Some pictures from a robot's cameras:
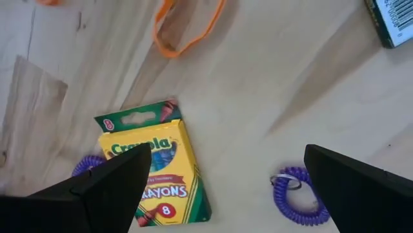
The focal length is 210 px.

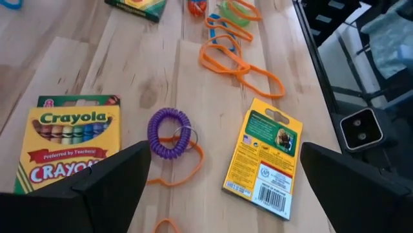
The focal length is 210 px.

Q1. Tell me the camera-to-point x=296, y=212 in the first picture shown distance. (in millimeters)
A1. Depth: 177 mm.

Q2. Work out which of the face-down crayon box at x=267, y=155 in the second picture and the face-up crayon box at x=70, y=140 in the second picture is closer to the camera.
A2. Should be the face-up crayon box.

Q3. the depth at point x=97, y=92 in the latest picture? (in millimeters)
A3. Looks like 215 mm.

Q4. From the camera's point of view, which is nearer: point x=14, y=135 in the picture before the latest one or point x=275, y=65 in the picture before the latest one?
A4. The closer one is point x=275, y=65 in the picture before the latest one.

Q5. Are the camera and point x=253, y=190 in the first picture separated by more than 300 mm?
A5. no

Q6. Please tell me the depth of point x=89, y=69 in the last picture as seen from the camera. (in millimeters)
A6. Estimated at 225 mm.

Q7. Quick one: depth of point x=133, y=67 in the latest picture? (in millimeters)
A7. 244 mm, roughly.

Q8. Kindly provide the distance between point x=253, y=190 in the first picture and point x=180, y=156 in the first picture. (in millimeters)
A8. My estimate is 71 mm.

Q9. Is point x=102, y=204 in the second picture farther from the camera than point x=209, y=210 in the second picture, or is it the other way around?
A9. Farther: point x=209, y=210 in the second picture

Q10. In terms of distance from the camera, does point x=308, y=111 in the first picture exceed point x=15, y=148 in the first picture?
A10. no

